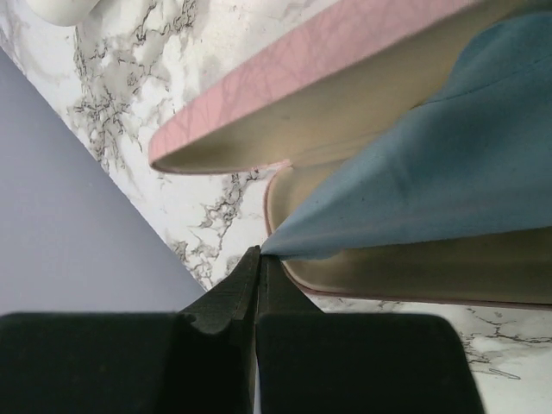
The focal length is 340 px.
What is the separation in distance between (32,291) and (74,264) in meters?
0.041

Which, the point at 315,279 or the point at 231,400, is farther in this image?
the point at 315,279

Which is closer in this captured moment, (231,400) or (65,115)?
(231,400)

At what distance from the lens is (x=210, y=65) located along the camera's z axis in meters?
0.170

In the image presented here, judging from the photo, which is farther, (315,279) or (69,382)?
(315,279)

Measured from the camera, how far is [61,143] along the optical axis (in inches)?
14.59

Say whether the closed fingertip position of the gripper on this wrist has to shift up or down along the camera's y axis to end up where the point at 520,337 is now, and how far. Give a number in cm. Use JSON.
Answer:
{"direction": "down", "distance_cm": 3.5}

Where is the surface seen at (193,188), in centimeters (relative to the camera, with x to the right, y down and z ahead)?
(-6.1, -1.6, 24.4)

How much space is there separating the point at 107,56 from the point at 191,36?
0.091m

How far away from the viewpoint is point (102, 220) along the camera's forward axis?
0.360 m

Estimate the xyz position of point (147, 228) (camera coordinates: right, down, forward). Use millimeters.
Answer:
(-148, 19, 378)

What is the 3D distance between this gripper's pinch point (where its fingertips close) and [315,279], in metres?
0.026

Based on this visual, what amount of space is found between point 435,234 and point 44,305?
1.130 ft

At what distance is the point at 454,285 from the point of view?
128 millimetres

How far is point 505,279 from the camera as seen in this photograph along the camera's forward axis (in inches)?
4.71

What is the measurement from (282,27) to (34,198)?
0.327 meters

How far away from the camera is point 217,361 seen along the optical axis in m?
0.049

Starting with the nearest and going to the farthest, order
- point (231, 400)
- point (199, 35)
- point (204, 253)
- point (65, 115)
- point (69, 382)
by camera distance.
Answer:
point (69, 382) → point (231, 400) → point (199, 35) → point (204, 253) → point (65, 115)

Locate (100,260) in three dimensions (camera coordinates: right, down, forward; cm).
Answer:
(-18.3, 5.1, 34.5)

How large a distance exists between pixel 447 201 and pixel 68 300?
344mm

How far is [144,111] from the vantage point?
0.756 ft

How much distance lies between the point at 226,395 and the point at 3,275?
343 millimetres

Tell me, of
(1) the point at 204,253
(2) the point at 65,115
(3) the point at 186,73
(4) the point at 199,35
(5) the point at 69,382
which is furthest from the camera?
(2) the point at 65,115

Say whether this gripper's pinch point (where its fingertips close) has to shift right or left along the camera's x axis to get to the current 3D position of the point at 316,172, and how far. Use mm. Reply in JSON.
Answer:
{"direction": "right", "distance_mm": 25}

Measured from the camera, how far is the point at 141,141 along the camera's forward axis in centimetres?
25.4

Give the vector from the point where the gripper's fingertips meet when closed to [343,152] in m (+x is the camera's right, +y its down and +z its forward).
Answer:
(0.036, -0.045, 0.001)

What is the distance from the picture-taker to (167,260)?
1.233 feet
